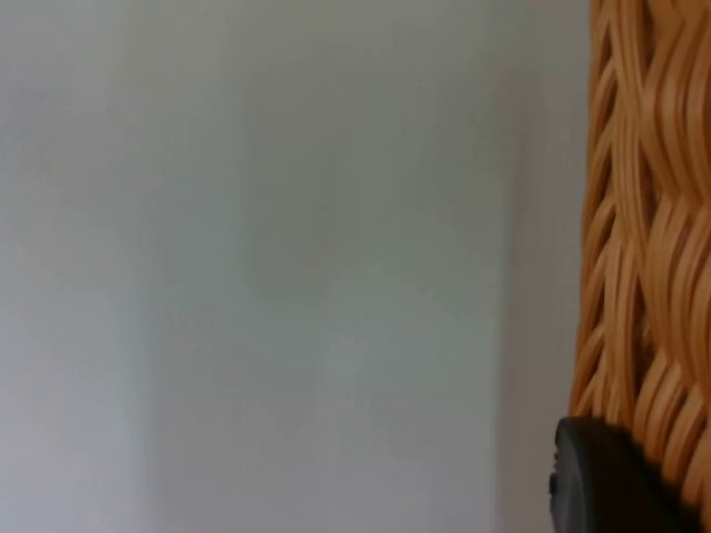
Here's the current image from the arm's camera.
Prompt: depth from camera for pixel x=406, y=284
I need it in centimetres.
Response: 20.7 centimetres.

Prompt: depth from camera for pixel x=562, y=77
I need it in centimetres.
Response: 21.0 centimetres.

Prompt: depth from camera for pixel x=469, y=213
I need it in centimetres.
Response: 20.9 centimetres.

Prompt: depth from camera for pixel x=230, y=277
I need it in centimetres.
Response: 18.7 centimetres.

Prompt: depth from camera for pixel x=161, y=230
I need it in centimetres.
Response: 17.8 centimetres.

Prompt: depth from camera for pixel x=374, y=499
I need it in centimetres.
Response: 21.9 centimetres.

